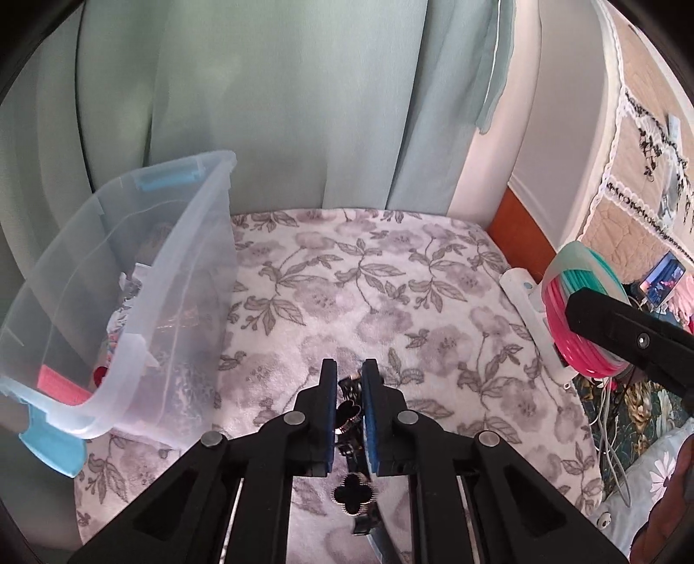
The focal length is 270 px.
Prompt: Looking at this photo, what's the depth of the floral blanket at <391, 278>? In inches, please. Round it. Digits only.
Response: 14

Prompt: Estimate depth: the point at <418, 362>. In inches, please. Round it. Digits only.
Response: 11

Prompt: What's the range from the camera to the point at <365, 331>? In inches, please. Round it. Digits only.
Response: 12

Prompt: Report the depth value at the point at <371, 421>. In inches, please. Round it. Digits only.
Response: 3

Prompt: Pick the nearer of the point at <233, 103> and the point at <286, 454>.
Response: point at <286, 454>

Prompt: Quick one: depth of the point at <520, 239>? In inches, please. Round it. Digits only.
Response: 14

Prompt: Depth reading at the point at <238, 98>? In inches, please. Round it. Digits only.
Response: 9

